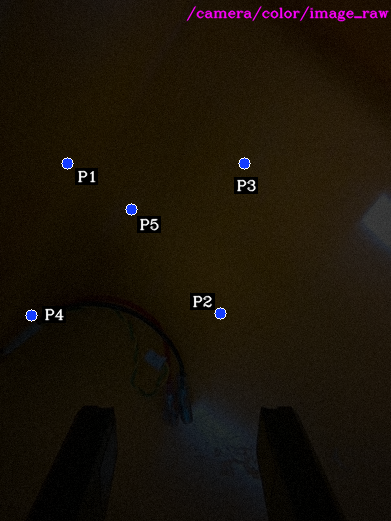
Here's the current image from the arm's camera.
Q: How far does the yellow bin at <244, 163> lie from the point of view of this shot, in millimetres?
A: 116
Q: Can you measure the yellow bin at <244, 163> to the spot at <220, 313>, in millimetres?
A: 60
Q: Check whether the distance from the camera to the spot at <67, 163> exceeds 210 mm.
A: No.
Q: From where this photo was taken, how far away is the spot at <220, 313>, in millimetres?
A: 134
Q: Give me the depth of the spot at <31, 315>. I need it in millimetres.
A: 140
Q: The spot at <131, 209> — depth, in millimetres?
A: 124
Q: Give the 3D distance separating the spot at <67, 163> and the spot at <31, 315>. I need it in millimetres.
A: 68
